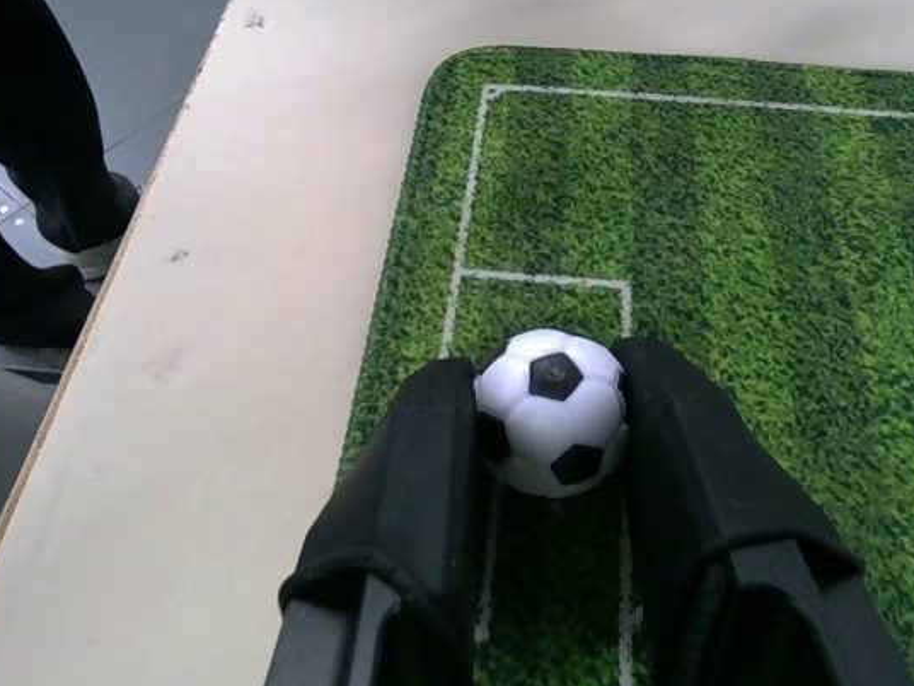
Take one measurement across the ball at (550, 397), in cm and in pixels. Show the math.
True size ≈ 2.1 cm
Opposite edges: (546, 329), (556, 498)
Size in pixels = sqrt((556 - 546)^2 + (498 - 329)^2) = 169 px
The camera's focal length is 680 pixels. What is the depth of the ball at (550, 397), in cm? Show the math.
Distance = focal length * true size / size in pixels = 680 * 2.1 / 169 = 8.4 cm
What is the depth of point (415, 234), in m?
0.12
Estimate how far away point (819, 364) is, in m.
0.11
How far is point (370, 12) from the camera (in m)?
0.15
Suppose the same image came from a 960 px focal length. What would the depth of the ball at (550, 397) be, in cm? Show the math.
Distance = focal length * true size / size in pixels = 960 * 2.1 / 169 = 11.9 cm
